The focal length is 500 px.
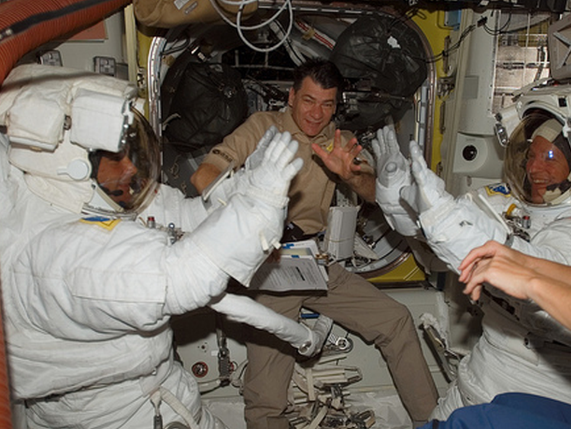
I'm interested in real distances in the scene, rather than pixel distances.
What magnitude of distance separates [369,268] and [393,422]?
37.0 inches

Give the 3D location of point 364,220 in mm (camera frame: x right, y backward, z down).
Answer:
(572, -3531, 45)

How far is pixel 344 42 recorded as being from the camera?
291 centimetres

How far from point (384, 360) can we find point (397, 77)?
5.58 ft

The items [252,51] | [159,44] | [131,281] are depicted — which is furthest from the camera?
[252,51]

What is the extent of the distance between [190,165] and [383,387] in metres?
2.04

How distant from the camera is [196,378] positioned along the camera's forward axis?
2870mm

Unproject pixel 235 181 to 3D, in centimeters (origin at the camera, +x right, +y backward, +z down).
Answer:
(-19, -198, -13)

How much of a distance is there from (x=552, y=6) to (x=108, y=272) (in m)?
2.57

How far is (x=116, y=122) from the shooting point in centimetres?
161

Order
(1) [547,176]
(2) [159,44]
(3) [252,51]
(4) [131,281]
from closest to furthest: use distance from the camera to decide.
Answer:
(4) [131,281] → (1) [547,176] → (2) [159,44] → (3) [252,51]

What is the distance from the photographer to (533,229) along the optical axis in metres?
1.98

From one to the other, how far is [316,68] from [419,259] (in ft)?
4.21

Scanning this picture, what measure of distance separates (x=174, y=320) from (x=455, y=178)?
71.7 inches

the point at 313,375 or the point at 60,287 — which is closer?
the point at 60,287

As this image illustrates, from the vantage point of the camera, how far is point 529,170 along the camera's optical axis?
6.44ft

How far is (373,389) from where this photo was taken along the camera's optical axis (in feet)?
9.78

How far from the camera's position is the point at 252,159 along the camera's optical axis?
200 centimetres

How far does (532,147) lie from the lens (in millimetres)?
1966

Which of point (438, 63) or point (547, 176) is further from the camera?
point (438, 63)

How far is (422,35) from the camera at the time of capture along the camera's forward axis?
9.49 feet

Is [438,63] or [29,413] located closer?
[29,413]

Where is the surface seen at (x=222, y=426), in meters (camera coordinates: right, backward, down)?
(-0.27, -2.20, 0.92)
